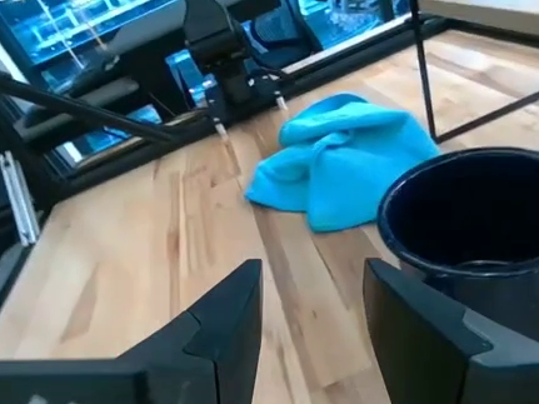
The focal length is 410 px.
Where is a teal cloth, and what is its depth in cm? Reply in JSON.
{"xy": [353, 141], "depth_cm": 45.6}
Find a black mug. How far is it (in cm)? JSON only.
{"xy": [492, 210], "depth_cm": 25.2}
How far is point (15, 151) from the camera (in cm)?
64.3
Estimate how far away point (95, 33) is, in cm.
316.4
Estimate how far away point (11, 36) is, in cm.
308.5
